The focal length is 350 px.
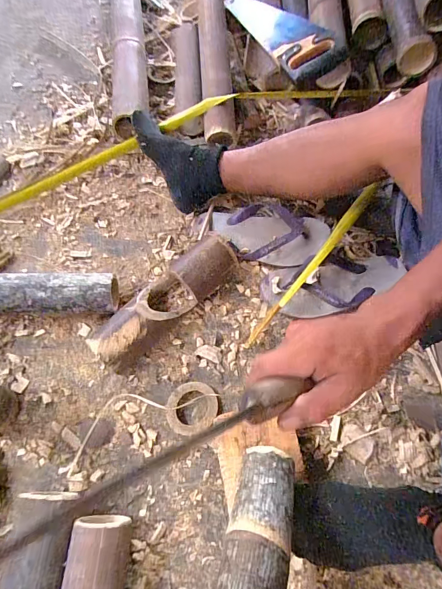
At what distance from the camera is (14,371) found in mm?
578

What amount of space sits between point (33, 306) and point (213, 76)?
1.950ft

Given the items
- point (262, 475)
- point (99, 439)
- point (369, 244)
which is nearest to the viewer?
point (262, 475)

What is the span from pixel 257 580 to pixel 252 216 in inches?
21.68

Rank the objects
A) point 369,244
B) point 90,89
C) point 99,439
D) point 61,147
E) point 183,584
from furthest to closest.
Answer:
point 90,89 > point 61,147 > point 369,244 > point 99,439 > point 183,584

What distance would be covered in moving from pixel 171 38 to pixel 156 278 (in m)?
0.697

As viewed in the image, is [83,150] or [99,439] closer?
[99,439]

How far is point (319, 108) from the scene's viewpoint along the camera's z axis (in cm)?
75.5

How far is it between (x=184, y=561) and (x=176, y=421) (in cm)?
18.2

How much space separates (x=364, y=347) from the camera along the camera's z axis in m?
0.291

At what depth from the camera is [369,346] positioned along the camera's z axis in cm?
29.4

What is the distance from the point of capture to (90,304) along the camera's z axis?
57.2 centimetres

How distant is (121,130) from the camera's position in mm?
770

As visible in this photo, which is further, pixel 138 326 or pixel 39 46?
pixel 39 46

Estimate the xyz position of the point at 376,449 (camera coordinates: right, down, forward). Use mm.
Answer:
(232, 231, 517)

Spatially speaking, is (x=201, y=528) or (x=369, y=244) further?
(x=369, y=244)

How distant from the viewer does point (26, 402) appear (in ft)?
1.832

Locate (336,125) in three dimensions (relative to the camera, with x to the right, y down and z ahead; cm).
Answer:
(17.2, -25.0, 53.0)

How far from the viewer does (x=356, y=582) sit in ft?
1.477

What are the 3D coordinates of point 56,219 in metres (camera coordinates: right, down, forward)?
(-0.322, -0.146, 0.704)

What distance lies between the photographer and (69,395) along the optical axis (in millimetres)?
567

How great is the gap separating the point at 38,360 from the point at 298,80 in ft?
2.365

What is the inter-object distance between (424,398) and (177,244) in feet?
1.627
